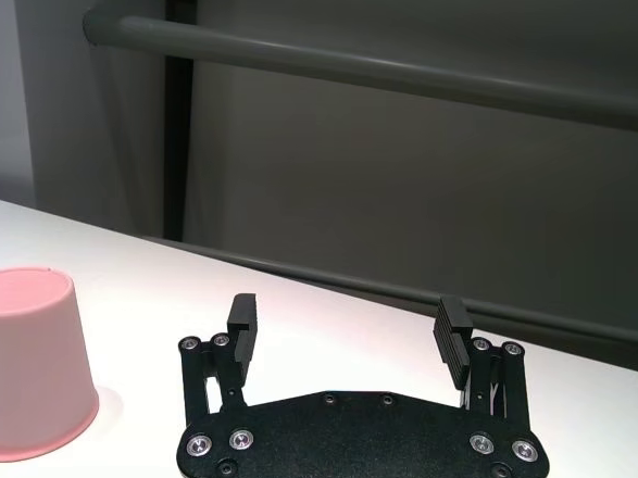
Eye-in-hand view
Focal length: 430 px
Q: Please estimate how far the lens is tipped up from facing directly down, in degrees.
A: 69
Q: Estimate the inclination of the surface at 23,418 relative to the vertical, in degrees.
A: 0
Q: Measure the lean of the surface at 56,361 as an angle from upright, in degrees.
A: 0
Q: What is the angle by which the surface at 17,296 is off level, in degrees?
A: 1
